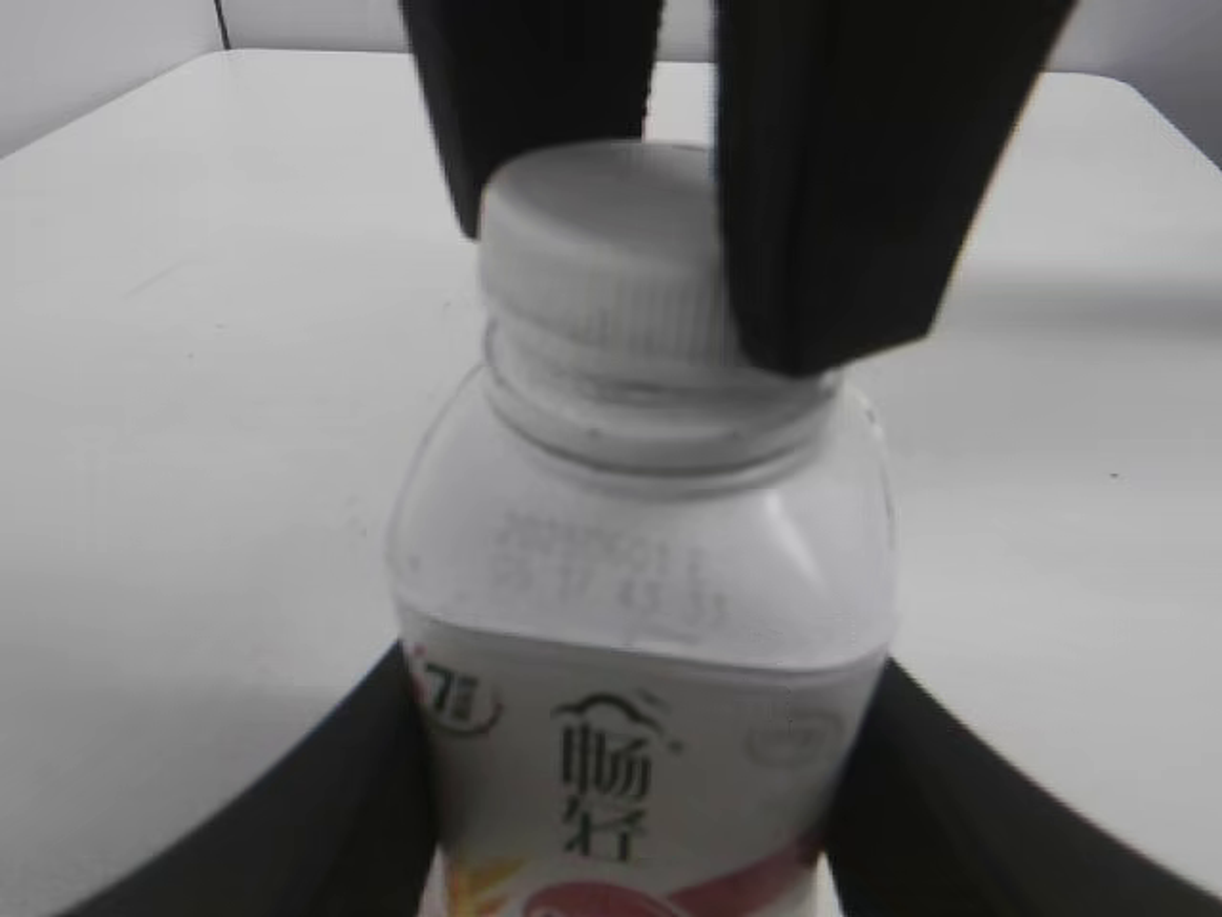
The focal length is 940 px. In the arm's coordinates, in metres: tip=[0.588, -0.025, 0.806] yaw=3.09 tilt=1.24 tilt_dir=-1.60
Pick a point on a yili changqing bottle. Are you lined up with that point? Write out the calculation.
Yili changqing bottle: pixel (640, 633)
Going straight down, the gripper lands at: (632, 704)
Offset right in the image ≈ 0.002 m
Offset up in the image ≈ -0.014 m (measured parallel to the ground, though from here the point appears above the landing spot)
Image right, in the arm's axes = (cos(yaw), sin(yaw)) = (cos(3.09), sin(3.09)) = (-0.999, 0.052)
Image up, in the arm's axes = (-sin(yaw), cos(yaw)) = (-0.052, -0.999)
Move = offset right * image right + offset up * image up = 0.002 * (-0.999, 0.052) + (-0.014) * (-0.052, -0.999) = (-0.001, 0.014) m
Goal = tip + move = (0.588, -0.025) + (-0.001, 0.014) = (0.587, -0.011) m
Length of the move = sqrt((-0.001)^2 + 0.014^2) = 0.014 m
Lined up (within 0.02 m)? 0.014 < 0.02, so yes
